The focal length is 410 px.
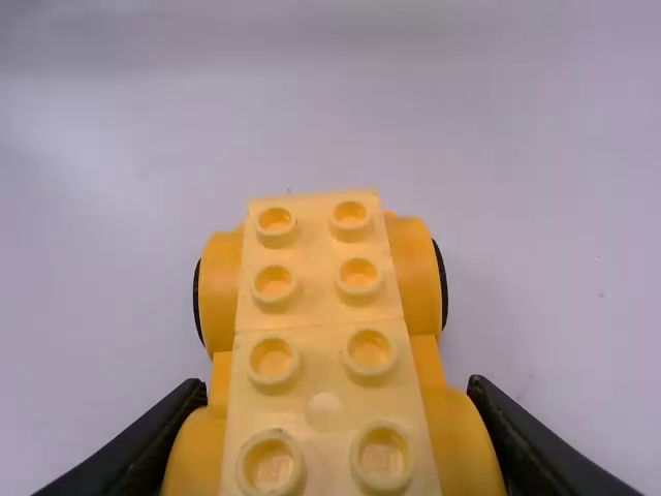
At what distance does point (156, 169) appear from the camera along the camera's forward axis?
0.167m

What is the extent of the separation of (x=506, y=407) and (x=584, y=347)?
0.166ft

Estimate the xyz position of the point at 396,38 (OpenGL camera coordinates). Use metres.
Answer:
(0.037, 0.124, -0.233)

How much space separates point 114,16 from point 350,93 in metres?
0.194

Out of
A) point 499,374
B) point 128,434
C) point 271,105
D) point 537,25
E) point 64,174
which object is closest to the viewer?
point 128,434

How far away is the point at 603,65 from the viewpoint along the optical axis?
0.205 m

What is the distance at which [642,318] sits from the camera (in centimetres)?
11.5

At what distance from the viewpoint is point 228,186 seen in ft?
0.519

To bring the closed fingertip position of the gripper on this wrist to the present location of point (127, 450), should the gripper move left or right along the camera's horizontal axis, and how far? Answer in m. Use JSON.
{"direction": "left", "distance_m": 0.033}

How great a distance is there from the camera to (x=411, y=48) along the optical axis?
8.86 inches

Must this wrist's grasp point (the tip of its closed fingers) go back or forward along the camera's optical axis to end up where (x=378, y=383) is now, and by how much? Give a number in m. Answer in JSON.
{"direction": "back", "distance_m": 0.031}

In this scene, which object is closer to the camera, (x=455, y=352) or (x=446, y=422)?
(x=446, y=422)

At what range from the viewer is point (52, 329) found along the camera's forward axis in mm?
121

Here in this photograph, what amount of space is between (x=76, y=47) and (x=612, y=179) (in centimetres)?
29.4

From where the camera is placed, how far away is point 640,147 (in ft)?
0.534

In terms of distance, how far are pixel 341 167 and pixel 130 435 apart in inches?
4.75

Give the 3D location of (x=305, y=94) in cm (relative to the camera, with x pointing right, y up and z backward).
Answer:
(-1.3, 7.8, -19.8)

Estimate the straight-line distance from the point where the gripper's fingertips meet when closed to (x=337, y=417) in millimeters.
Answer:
36

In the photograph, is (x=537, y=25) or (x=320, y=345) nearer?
(x=320, y=345)

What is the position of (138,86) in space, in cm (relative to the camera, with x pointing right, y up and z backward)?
(-10.2, 8.8, -21.1)

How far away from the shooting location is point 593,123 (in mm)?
174

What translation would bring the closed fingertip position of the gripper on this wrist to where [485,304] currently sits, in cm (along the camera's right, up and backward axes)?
(4.5, 2.0, -2.5)

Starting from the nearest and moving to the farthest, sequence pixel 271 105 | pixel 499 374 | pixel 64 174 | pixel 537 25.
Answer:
pixel 499 374 < pixel 64 174 < pixel 271 105 < pixel 537 25

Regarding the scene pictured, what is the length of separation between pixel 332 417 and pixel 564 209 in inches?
4.84

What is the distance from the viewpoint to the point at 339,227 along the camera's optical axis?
0.081m

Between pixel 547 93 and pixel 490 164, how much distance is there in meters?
0.065
